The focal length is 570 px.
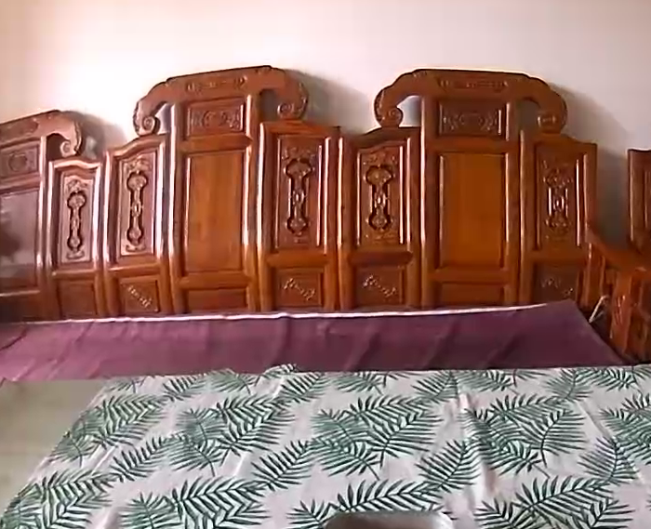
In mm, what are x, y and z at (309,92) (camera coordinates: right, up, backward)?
(-61, 484, -1567)

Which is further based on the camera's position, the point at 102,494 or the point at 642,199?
the point at 642,199

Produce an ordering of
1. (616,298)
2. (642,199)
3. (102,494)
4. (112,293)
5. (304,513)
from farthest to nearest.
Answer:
1. (112,293)
2. (642,199)
3. (616,298)
4. (102,494)
5. (304,513)

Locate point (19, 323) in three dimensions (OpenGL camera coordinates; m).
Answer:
(-0.985, -0.130, -1.641)

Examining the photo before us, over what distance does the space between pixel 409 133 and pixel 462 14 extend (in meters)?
0.378

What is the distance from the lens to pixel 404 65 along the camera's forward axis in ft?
4.976

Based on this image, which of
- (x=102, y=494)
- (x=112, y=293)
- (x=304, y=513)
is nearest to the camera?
(x=304, y=513)

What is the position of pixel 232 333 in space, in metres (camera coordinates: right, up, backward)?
(-0.233, -0.162, -1.400)

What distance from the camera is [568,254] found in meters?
1.459

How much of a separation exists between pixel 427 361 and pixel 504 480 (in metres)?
0.581

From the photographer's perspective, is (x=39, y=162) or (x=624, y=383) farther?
(x=39, y=162)

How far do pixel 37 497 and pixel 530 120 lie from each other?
1.416 m

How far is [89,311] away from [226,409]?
101.4cm

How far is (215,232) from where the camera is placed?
1.590m

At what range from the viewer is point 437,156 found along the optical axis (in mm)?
1501

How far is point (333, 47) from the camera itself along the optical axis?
1531mm

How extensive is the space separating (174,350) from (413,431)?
2.520ft

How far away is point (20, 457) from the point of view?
0.725 metres

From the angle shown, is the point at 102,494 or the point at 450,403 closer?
the point at 102,494

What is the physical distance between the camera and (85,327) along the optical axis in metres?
1.543

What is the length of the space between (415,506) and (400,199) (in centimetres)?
104.4

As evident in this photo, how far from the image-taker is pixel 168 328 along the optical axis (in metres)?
1.466

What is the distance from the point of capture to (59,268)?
5.443ft
